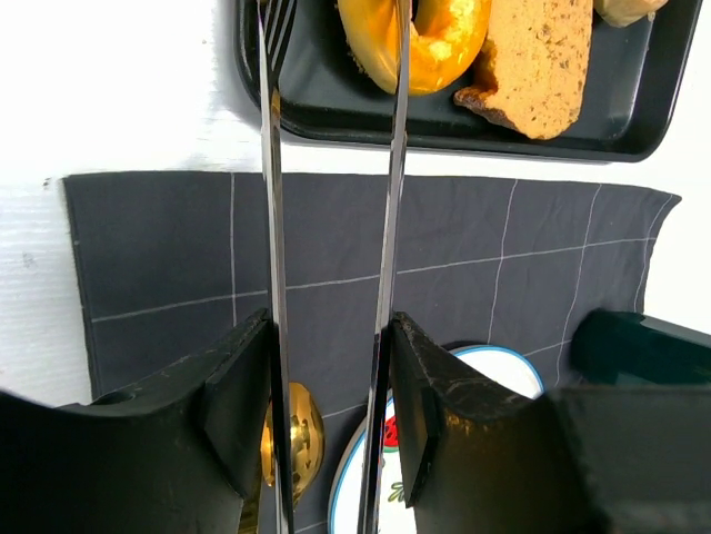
What is the direct line distance between the bread at (456, 50) and the tray at (333, 116)? Use centimetres. No need to be exact. Spell it out.
seven centimetres
How much depth separates the bread at (456, 50) from the spot at (686, 346)? Use centimetres. No need to be exact. Spell it out.
eleven centimetres
Please determine whether the spot at (430, 132) is closer to the camera than the spot at (212, 78).
no
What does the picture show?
A gripper holds two long metal utensils over a dark cloth with white lines, with a black tray of bread-like food above and a white dish with a blue rim below.
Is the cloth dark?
Yes, it's dark grey.
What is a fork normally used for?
It is used for picking up and eating food.
